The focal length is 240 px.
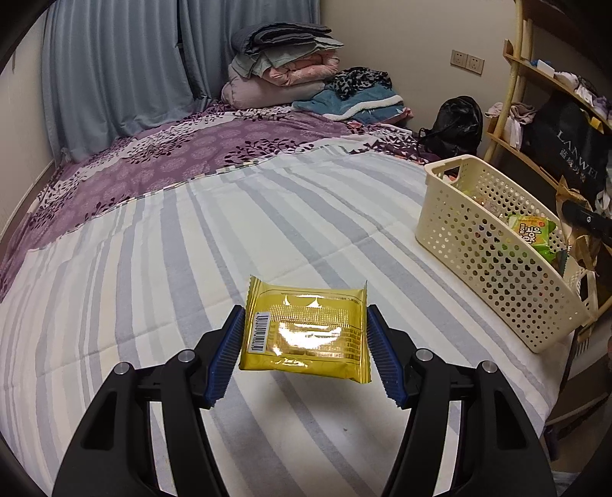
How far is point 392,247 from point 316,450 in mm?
248

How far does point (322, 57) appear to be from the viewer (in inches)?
40.04

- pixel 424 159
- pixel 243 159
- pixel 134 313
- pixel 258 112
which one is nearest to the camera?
pixel 134 313

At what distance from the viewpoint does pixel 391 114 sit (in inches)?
39.99

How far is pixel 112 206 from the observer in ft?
1.64

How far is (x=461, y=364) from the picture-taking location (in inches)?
6.89

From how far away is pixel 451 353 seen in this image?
0.18m

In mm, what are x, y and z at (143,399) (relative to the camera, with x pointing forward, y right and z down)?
(57, -57, 53)

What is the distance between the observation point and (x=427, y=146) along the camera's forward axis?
0.84 m

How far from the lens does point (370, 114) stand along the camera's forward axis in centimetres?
100.0

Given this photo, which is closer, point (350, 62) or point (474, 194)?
point (474, 194)

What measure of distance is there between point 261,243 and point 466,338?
27.1cm

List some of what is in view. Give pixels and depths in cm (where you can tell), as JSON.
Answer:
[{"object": "green snack pack", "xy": [534, 235]}, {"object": "grey-and-white striped sheet", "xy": [191, 249], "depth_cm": 29.6}, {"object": "flat yellow snack packet", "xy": [306, 331], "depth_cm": 11.0}, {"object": "purple floral cover", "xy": [161, 161], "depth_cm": 69.5}]

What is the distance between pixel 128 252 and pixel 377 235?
38.1 cm

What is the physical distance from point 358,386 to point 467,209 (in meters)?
0.21

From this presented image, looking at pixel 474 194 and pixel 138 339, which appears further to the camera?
pixel 474 194

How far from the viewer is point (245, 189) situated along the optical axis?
42.1 centimetres

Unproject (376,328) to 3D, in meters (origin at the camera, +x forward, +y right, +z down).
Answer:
(0.098, 0.033, 0.035)
